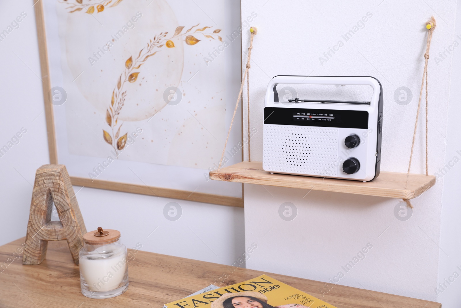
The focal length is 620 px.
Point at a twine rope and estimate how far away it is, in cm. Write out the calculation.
Location: (424, 80)
Edges: (409, 206), (433, 16)
Apparent span = sqrt((433 - 409)**2 + (206 - 16)**2) = 192 px
Real span ~ 32.0 cm
Depth = focal length * real span / apparent span = 620 * 32.0 / 192 = 103.3 cm
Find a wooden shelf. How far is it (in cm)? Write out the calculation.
Location: (328, 184)
Edges: (209, 173), (433, 185)
Apparent span = sqrt((433 - 209)**2 + (185 - 173)**2) = 224 px
Real span ~ 38.5 cm
Depth = focal length * real span / apparent span = 620 * 38.5 / 224 = 106.6 cm
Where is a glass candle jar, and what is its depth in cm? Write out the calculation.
Location: (103, 265)
Edges: (102, 228), (103, 297)
Apparent span = sqrt((103 - 102)**2 + (297 - 228)**2) = 69 px
Real span ~ 12.9 cm
Depth = focal length * real span / apparent span = 620 * 12.9 / 69 = 115.9 cm
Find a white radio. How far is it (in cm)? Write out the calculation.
Location: (323, 132)
Edges: (264, 128), (381, 134)
Apparent span = sqrt((381 - 264)**2 + (134 - 128)**2) = 117 px
Real span ~ 20.4 cm
Depth = focal length * real span / apparent span = 620 * 20.4 / 117 = 108.1 cm
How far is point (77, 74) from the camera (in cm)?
152.6
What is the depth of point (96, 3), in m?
1.46
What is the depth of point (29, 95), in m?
1.61
